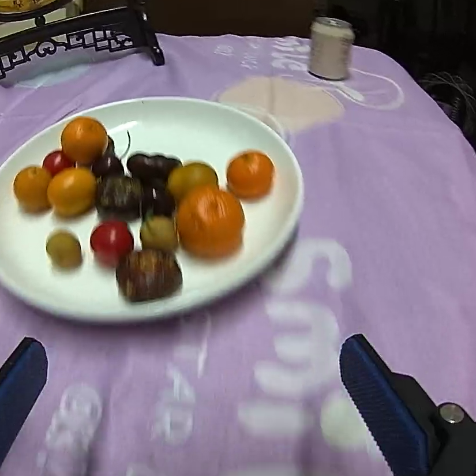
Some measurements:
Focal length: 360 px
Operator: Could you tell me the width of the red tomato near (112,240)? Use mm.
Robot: 27 mm
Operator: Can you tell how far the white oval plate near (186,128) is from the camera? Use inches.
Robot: 13.4 in
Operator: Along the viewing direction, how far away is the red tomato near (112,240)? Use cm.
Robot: 22.1 cm
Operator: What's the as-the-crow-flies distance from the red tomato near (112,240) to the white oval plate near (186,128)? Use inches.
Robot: 6.7 in
